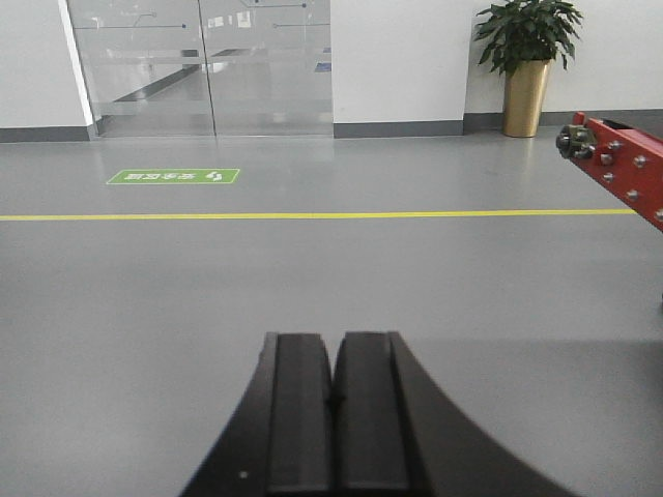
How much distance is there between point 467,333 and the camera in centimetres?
158.7

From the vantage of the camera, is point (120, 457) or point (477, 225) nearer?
point (120, 457)

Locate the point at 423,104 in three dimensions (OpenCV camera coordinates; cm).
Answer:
(65.3, -91.2, 365.0)

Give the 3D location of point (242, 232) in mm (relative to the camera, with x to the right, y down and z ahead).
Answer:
(-395, 2, 2293)

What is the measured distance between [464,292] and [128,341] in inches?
44.05

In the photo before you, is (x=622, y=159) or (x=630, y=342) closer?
(x=622, y=159)

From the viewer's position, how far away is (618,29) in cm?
353.4

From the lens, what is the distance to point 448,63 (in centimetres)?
354.8

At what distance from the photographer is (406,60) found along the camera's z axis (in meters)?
3.544

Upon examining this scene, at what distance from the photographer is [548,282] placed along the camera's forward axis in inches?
72.64

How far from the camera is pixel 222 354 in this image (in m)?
1.524

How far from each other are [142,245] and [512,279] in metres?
1.507

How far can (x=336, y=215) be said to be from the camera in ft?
7.987

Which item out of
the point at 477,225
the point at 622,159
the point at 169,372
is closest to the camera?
the point at 622,159

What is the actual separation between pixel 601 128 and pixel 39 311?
176.2cm

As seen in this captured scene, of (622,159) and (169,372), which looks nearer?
(622,159)

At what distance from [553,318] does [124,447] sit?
4.235ft

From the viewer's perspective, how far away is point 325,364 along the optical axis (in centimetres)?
13.7

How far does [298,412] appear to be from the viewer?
0.112 metres

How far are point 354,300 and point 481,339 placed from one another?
43.7 cm

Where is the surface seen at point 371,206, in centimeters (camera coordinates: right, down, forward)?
(19.8, -12.6, 252.7)

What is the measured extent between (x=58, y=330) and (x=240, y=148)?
2.086 meters

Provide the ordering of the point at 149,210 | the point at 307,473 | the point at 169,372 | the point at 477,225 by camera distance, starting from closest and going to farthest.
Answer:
the point at 307,473
the point at 169,372
the point at 477,225
the point at 149,210
